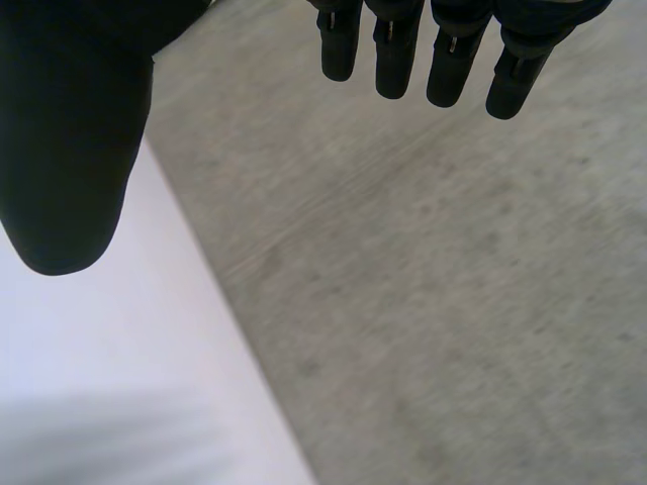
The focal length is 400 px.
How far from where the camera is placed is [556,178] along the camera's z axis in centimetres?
57.6

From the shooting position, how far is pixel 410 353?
0.563 m

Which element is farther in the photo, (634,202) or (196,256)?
(196,256)

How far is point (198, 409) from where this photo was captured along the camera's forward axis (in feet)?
1.329

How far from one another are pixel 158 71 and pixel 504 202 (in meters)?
0.775

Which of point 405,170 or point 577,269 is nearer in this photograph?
point 577,269

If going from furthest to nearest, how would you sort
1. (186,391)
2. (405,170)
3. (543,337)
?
1. (405,170)
2. (543,337)
3. (186,391)

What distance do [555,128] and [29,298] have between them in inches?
26.87

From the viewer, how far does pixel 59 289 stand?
0.332 meters

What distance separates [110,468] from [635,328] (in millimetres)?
587

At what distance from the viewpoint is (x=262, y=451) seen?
1.535 ft

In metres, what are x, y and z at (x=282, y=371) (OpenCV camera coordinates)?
(-0.057, 0.202, 0.607)

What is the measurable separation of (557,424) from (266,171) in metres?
0.578

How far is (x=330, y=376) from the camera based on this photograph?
585 millimetres

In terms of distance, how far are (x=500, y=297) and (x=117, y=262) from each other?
1.609ft

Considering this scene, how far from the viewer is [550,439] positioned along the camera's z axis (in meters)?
0.487

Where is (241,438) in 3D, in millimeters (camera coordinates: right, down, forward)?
(-89, 223, 445)

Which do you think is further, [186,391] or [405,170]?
[405,170]

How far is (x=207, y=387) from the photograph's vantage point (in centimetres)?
44.7

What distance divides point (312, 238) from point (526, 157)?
0.351 meters

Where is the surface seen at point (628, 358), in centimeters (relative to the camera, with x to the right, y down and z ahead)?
(38.2, 14.7, 48.8)

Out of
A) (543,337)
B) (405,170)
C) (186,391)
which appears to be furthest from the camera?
(405,170)

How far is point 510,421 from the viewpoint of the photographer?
1.654 feet
